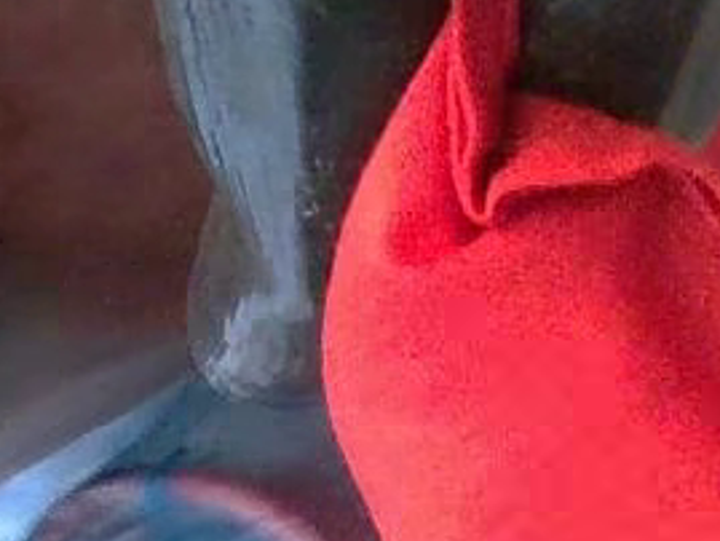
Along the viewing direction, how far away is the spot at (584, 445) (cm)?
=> 6.1
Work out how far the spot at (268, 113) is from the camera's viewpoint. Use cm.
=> 6.2
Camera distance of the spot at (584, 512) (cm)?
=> 6.3
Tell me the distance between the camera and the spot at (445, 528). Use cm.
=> 6.5
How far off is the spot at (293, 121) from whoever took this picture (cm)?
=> 6.2
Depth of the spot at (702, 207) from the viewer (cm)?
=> 5.5
